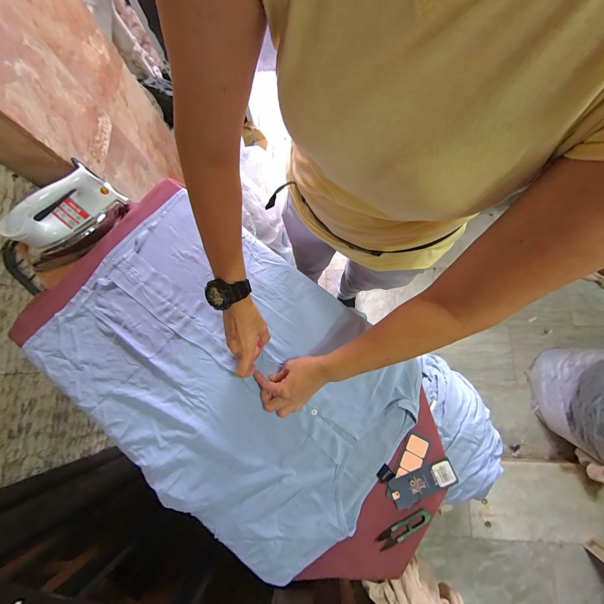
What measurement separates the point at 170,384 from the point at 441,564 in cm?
141.9

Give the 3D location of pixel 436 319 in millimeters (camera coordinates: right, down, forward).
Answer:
(158, 21, 314)

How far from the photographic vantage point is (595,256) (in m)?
0.198

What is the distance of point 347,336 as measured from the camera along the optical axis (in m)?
0.536

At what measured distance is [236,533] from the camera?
447mm

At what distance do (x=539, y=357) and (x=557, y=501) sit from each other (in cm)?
57.8

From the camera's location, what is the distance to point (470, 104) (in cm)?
18.6

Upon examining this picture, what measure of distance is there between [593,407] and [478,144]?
129.9 cm

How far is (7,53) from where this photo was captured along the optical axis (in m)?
0.477

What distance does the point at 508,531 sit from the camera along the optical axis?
109.9 cm

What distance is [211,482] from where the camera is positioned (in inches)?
18.28

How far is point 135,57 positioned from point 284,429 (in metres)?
1.673

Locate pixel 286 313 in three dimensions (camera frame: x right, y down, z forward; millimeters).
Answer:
(-32, 23, 547)

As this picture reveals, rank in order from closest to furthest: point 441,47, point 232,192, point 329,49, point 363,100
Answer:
point 441,47 < point 329,49 < point 363,100 < point 232,192

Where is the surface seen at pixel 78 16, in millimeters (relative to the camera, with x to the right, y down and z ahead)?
(-516, -661, 617)

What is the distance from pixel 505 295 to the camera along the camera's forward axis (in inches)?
9.97

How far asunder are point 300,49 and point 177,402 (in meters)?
0.540

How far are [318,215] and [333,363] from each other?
23.2 cm

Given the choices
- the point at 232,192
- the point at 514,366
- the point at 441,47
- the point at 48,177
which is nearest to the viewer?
the point at 441,47

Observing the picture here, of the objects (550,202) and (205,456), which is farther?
(205,456)

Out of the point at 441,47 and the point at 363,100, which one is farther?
the point at 363,100

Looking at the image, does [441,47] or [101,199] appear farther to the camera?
[101,199]

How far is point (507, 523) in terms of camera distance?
1106 mm
